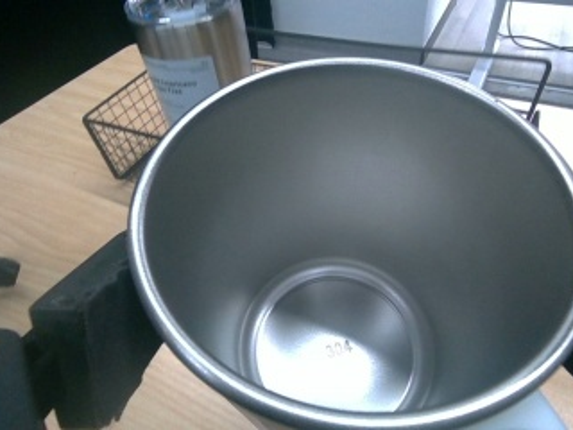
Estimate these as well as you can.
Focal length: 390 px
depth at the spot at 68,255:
14.4 inches
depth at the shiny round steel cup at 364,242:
4.8 inches
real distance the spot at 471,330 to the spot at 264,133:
2.7 inches
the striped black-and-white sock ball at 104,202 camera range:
not in this picture
